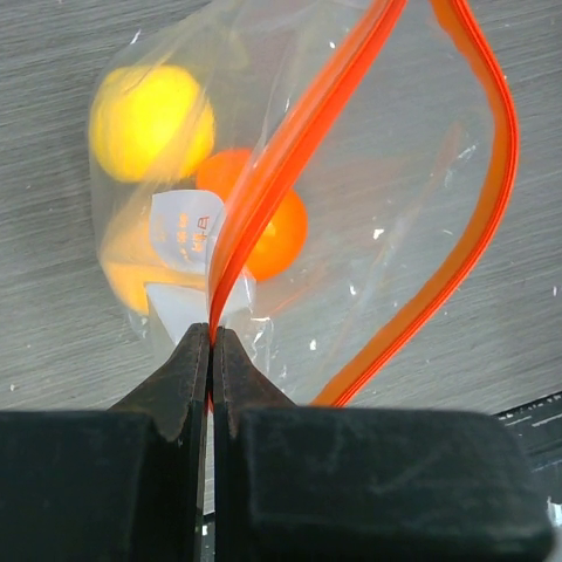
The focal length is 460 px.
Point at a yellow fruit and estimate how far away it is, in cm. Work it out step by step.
Pixel: (150, 114)
Edges: (152, 67), (152, 179)
Size in the image = 179 - 67 = 112 px
Actual size ≈ 6.9 cm
Depth = focal length · actual size / size in the image = 460 · 6.9 / 112 = 28.3 cm
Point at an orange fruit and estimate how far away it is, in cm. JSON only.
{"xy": [278, 248], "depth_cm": 29.6}
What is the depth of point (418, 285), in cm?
39.0
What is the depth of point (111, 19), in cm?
32.7
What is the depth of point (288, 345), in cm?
37.7
